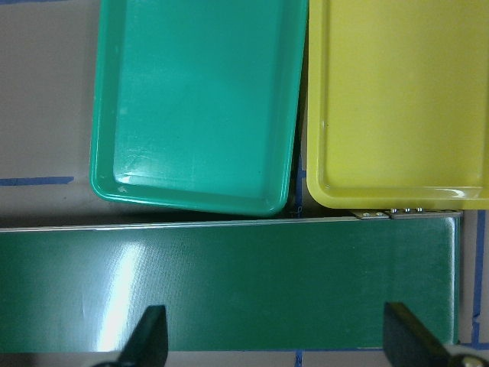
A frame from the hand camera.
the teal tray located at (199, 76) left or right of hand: left
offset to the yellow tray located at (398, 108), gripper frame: right: 0.180 m, then up: 0.119 m, then forward: 0.306 m
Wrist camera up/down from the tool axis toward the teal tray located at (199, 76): up
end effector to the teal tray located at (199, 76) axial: 0.317 m
